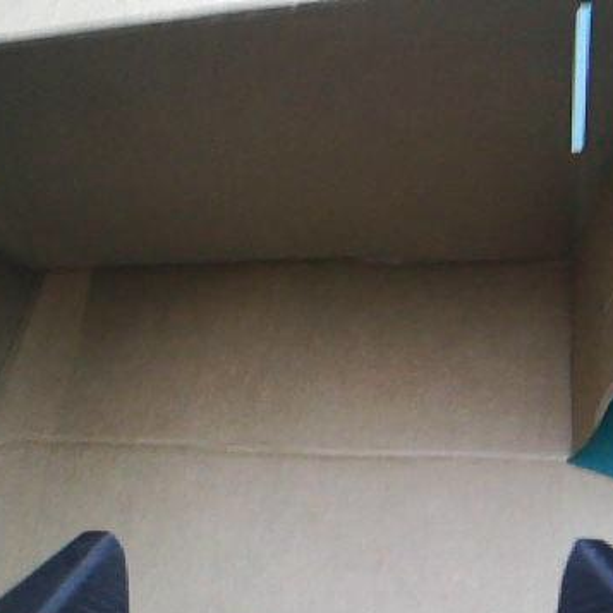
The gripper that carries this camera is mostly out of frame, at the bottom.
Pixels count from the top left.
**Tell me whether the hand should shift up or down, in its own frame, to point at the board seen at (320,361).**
down

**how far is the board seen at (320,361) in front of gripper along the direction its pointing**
roughly 268 millimetres

